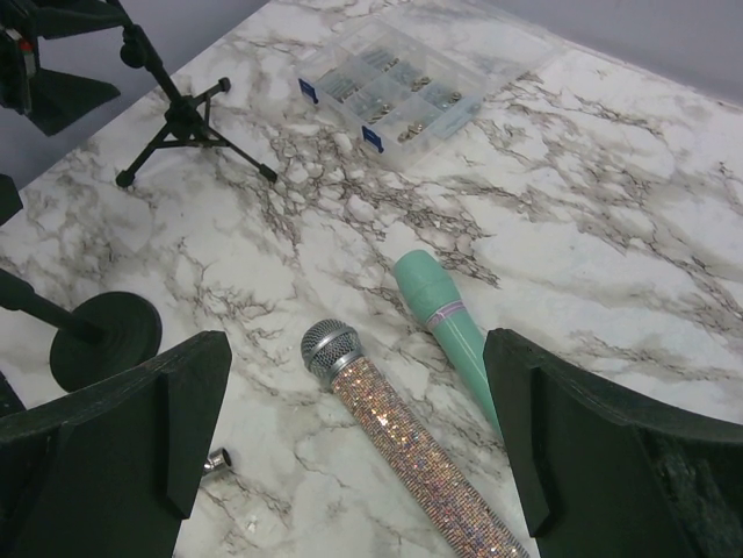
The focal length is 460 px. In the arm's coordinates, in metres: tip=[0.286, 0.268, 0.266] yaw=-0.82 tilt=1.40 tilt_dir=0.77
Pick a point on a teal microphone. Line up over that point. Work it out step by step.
Teal microphone: pixel (430, 291)
Spot straight below the gripper: (406, 454)
Gap right in the picture ≈ 0.026 m
Gap up in the picture ≈ 0.128 m
Picture right, in the arm's axes = (cos(yaw), sin(yaw)) = (cos(-0.82), sin(-0.82)) = (0.682, -0.731)
Picture up, in the arm's axes = (-sin(yaw), cos(yaw)) = (0.731, 0.682)
Move = gap right × picture right + gap up × picture up = 0.026 × (0.682, -0.731) + 0.128 × (0.731, 0.682) = (0.111, 0.068) m
Target = tip + move = (0.286, 0.268) + (0.111, 0.068) = (0.397, 0.336) m
Distance to move = √(0.111² + 0.068²) = 0.130 m
Lined up to begin with (within 0.02 m)? 0.130 ≥ 0.02, so no
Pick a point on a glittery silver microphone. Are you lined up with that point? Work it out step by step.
Glittery silver microphone: pixel (457, 510)
Spot straight below the gripper: (406, 454)
Gap right in the picture ≈ 0.033 m
Gap up in the picture ≈ -0.038 m
Picture right, in the arm's axes = (cos(yaw), sin(yaw)) = (cos(-0.82), sin(-0.82)) = (0.682, -0.731)
Picture up, in the arm's axes = (-sin(yaw), cos(yaw)) = (0.731, 0.682)
Move = gap right × picture right + gap up × picture up = 0.033 × (0.682, -0.731) + (-0.038) × (0.731, 0.682) = (-0.005, -0.050) m
Target = tip + move = (0.286, 0.268) + (-0.005, -0.050) = (0.281, 0.218) m
Distance to move = √((-0.005)² + (-0.050)²) = 0.050 m
Lined up (within 0.02 m)? 0.050 ≥ 0.02, so no
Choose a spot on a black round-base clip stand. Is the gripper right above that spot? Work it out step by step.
Black round-base clip stand: pixel (112, 331)
Spot straight below the gripper: (406, 454)
Gap right in the picture ≈ -0.282 m
Gap up in the picture ≈ 0.123 m
Picture right, in the arm's axes = (cos(yaw), sin(yaw)) = (cos(-0.82), sin(-0.82)) = (0.682, -0.731)
Picture up, in the arm's axes = (-sin(yaw), cos(yaw)) = (0.731, 0.682)
Move = gap right × picture right + gap up × picture up = -0.282 × (0.682, -0.731) + 0.123 × (0.731, 0.682) = (-0.102, 0.290) m
Target = tip + move = (0.286, 0.268) + (-0.102, 0.290) = (0.184, 0.558) m
Distance to move = √((-0.102)² + 0.290²) = 0.307 m
Lined up (within 0.02 m)? 0.307 ≥ 0.02, so no
